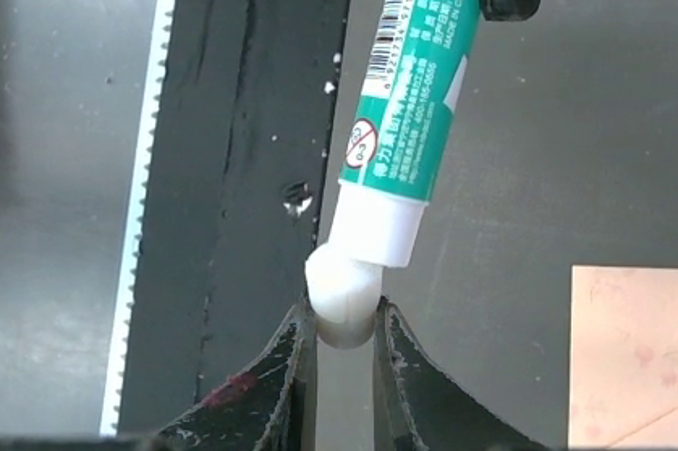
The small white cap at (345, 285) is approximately 0.6 in in width.
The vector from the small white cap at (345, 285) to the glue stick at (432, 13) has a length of 2.2 in.
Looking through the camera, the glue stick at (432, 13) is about 4.6 in away.
